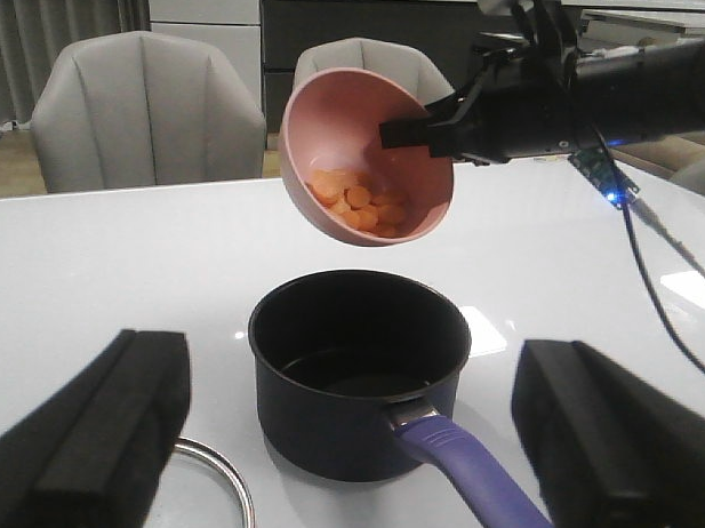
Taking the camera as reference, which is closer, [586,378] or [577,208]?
[586,378]

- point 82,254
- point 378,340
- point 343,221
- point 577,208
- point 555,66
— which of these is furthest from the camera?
point 577,208

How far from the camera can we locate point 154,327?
1.841 ft

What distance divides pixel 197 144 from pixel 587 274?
93.5cm

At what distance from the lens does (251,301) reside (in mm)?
610

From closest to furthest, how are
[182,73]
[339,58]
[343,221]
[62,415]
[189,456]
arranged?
[62,415] < [343,221] < [189,456] < [182,73] < [339,58]

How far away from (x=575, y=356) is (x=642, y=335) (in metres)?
0.560

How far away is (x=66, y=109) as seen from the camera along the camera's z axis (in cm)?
114.8

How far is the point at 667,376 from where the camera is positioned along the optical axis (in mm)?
534

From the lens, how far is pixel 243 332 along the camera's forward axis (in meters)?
0.558

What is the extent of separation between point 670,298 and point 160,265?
1.966 ft

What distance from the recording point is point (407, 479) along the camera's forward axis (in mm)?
416

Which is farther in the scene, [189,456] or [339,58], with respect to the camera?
[339,58]

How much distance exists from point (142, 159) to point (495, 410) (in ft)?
3.538

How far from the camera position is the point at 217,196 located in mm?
864

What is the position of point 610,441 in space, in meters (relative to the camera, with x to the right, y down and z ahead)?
(0.037, 0.025, 0.082)

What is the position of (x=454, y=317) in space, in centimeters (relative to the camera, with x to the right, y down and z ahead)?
(8.0, 4.2, 44.4)

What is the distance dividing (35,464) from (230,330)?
0.494 m

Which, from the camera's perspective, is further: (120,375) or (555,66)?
(555,66)

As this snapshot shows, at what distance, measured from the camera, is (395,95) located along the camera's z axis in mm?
407

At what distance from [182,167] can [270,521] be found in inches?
42.28

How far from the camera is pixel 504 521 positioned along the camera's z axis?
28.4 cm

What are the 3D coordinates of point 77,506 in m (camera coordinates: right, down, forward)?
(-0.034, 0.030, 0.071)
